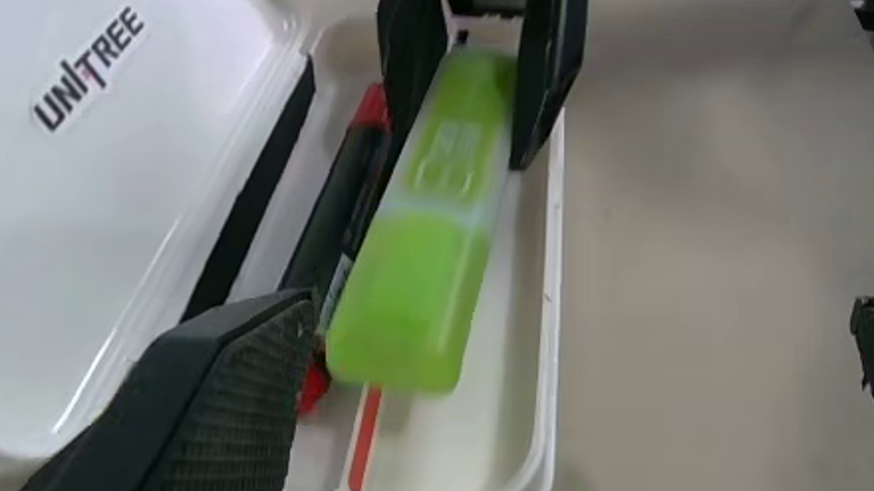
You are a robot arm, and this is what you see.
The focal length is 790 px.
How wide does the hand have to open to take the green marker located at (398, 334)?
26 mm
I'd like the distance from the camera to the green marker located at (398, 334).
Options: 269 mm | 153 mm
153 mm
